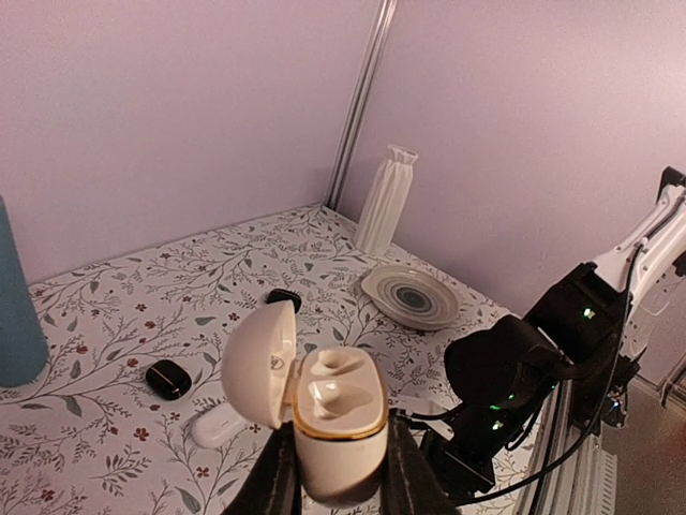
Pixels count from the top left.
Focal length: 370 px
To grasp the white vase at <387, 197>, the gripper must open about 8cm.
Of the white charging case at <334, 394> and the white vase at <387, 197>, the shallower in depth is the white charging case.
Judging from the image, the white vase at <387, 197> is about 24cm long.
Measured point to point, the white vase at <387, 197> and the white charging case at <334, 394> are 70cm apart.
